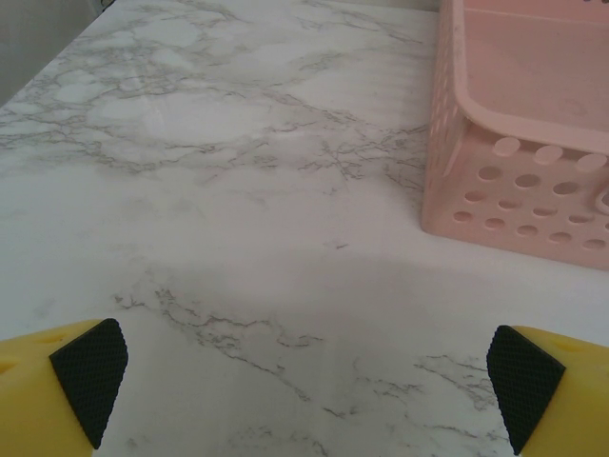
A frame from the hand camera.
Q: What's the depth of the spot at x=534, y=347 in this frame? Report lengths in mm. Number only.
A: 78
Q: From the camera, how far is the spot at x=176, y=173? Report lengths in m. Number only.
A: 0.218
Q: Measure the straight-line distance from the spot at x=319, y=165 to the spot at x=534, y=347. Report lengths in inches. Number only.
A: 6.5
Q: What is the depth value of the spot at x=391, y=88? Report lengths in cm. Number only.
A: 27.2
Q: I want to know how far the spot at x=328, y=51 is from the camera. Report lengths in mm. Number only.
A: 300
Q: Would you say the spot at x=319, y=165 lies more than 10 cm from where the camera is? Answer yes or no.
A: Yes.
